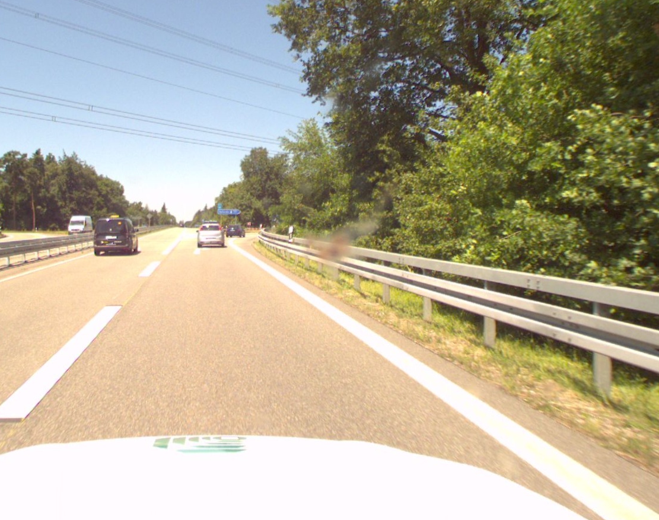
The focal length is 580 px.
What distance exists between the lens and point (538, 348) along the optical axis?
9520 mm

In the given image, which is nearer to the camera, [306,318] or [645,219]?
[645,219]

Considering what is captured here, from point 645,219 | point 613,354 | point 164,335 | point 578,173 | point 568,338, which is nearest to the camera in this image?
point 613,354

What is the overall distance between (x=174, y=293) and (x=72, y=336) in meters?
4.63

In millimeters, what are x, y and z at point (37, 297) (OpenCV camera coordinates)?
(-6082, 818, 11022)

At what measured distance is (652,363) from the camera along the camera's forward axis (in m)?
4.99

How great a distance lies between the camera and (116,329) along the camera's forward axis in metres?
7.98

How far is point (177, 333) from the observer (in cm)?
770

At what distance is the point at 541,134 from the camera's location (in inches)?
378

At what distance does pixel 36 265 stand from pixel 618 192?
1808 cm

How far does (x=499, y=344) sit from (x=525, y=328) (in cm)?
209

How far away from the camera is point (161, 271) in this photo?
17322 mm

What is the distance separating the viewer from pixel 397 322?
8965mm

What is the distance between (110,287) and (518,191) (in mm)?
8758

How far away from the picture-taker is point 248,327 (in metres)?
8.24

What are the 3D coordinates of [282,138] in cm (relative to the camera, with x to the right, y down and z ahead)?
(-300, -714, 3412)

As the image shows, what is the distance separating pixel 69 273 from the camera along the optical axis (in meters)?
16.8

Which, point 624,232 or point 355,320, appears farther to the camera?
point 355,320

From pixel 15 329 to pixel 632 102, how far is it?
8.60 meters

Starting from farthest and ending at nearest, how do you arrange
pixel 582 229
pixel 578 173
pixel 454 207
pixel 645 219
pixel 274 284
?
pixel 274 284 > pixel 454 207 > pixel 578 173 > pixel 582 229 > pixel 645 219

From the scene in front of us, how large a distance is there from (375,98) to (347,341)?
708 inches

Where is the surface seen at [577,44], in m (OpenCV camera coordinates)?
(3.12, -2.84, 8.43)
